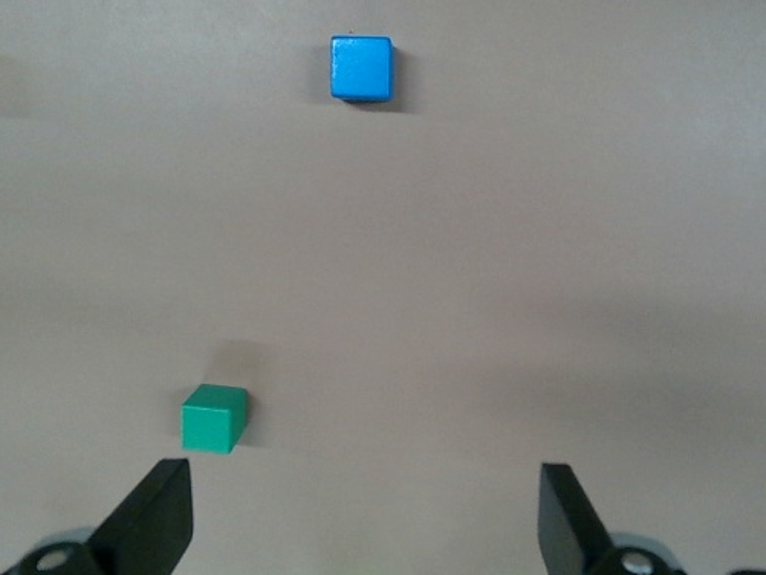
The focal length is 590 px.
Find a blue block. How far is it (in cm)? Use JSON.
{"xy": [361, 57], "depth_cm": 49.3}
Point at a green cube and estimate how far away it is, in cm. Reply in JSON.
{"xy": [214, 412], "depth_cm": 57.4}
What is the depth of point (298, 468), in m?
0.64
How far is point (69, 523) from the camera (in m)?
0.66
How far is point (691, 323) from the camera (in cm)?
58.6
